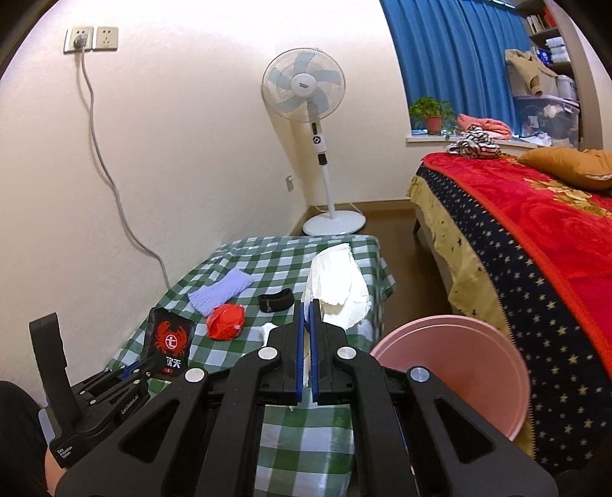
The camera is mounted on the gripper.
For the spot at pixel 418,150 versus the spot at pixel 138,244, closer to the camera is the spot at pixel 138,244.
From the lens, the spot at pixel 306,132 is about 1432 millimeters away.
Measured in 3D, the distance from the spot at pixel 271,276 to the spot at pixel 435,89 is 2167 millimeters.
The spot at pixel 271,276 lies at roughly 528 millimeters from the camera.
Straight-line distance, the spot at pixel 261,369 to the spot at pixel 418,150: 1625 millimeters.
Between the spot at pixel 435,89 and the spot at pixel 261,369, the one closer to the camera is the spot at pixel 261,369.
